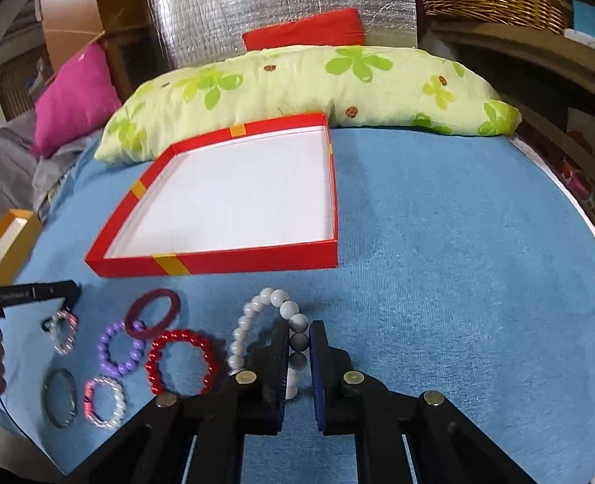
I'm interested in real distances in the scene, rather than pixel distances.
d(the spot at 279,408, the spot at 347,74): 40.0 centimeters
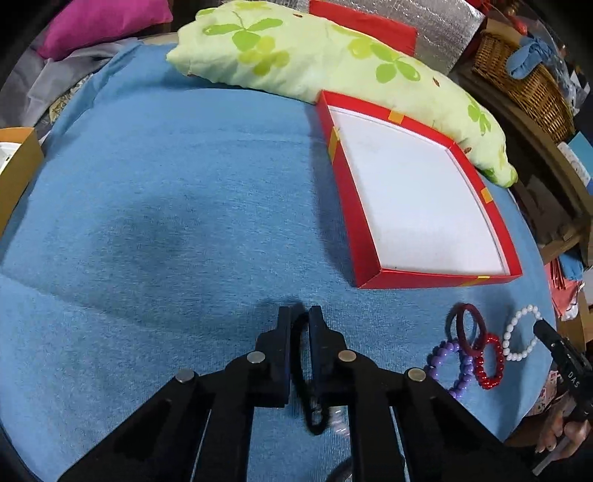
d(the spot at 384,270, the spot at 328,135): 16.3 centimeters
